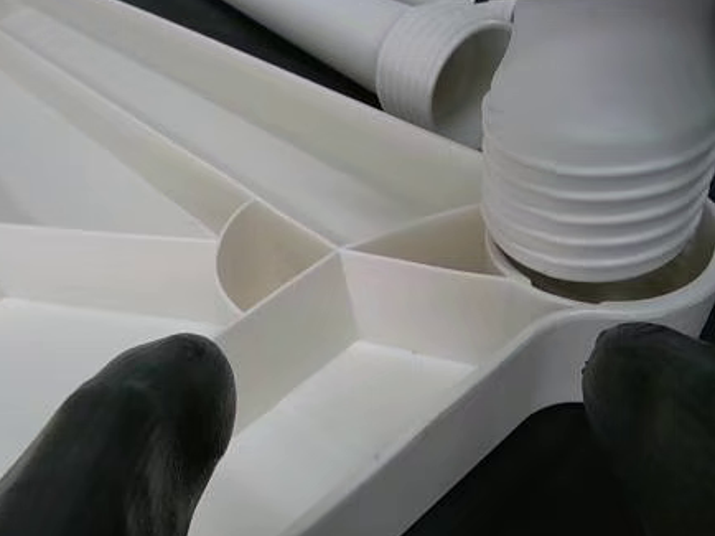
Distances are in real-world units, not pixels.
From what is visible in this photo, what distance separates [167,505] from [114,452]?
1.3 cm

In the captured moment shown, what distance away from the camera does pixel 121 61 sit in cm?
31.9

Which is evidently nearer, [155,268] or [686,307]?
[686,307]

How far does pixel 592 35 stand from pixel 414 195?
0.10 meters

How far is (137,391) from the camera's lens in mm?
74

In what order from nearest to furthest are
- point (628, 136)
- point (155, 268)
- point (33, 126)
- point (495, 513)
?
1. point (628, 136)
2. point (495, 513)
3. point (155, 268)
4. point (33, 126)

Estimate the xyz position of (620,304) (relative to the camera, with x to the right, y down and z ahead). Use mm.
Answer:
(55, 8, 139)

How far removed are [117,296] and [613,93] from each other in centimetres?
14.1

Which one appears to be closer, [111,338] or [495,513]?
[495,513]

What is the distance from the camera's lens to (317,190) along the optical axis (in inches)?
8.69

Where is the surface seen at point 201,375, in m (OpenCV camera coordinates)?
(-0.021, 0.015, 0.089)

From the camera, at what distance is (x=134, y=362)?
0.08m

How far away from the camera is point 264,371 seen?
0.16 metres

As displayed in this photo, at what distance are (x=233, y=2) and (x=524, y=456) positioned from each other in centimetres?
28.9

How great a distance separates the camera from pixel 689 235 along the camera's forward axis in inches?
5.60

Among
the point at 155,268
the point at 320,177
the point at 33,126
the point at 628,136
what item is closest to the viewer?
the point at 628,136

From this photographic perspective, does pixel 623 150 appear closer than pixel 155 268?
Yes

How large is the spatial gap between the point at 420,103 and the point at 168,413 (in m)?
0.17

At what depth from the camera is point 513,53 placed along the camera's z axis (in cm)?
12.9

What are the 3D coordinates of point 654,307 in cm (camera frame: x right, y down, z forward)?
(6.2, 0.8, 13.7)

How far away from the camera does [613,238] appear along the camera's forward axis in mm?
133

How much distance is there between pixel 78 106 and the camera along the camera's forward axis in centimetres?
26.8

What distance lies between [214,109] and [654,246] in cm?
18.9
